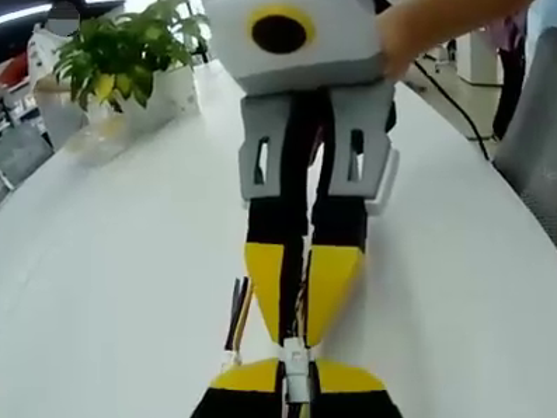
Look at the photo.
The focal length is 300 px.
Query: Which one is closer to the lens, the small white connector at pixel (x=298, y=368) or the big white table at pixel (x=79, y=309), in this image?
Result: The small white connector
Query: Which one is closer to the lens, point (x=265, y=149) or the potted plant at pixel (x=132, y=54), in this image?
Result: Point (x=265, y=149)
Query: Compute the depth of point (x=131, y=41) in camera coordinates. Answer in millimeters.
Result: Around 487 mm
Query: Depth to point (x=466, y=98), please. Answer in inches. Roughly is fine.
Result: Around 95 in
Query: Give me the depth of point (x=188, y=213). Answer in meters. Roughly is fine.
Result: Around 0.30 m
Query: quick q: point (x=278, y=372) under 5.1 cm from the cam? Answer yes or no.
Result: No
